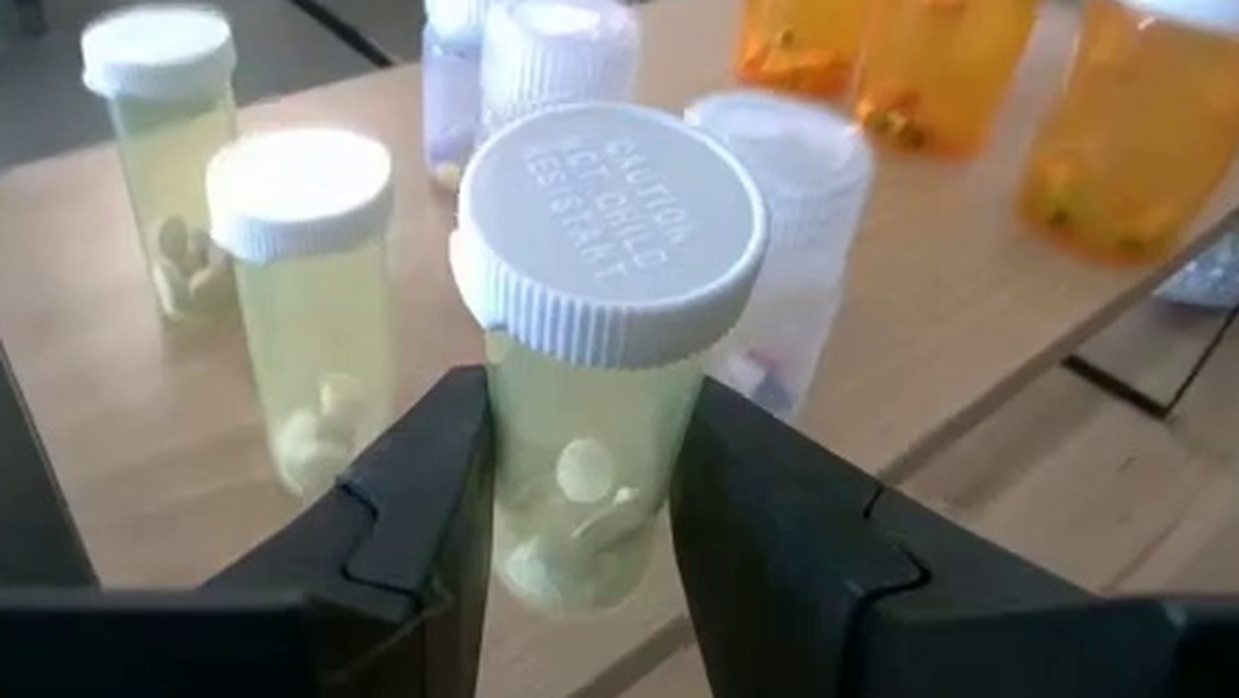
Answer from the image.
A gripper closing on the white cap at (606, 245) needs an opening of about 24 mm.
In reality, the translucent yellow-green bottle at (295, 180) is 22 mm wide.
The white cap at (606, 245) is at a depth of 73 mm.
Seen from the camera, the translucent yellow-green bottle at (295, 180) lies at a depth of 128 mm.
